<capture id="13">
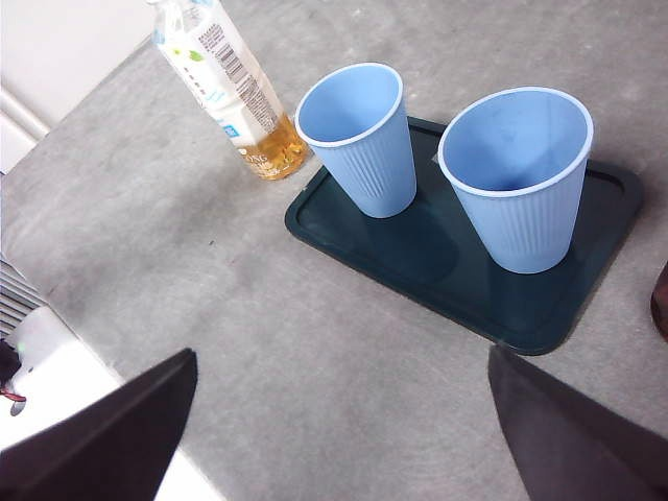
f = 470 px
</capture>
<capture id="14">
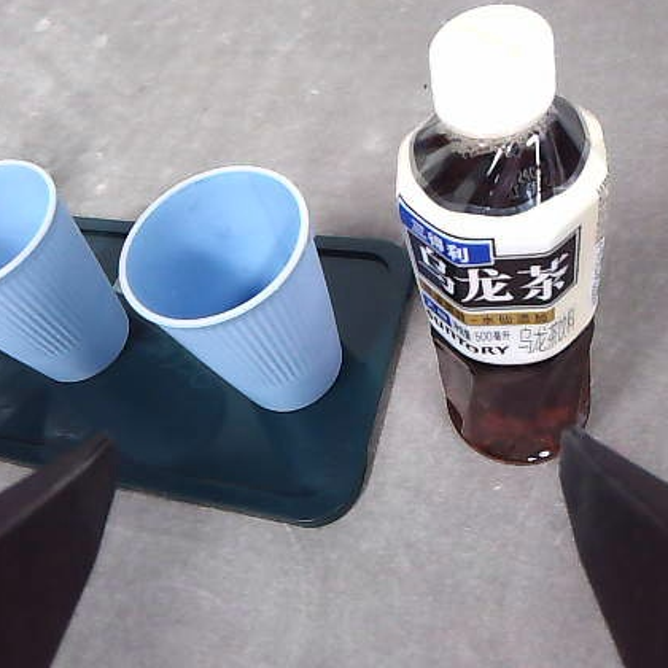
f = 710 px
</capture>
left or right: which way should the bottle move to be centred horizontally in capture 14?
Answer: left
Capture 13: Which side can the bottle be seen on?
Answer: left
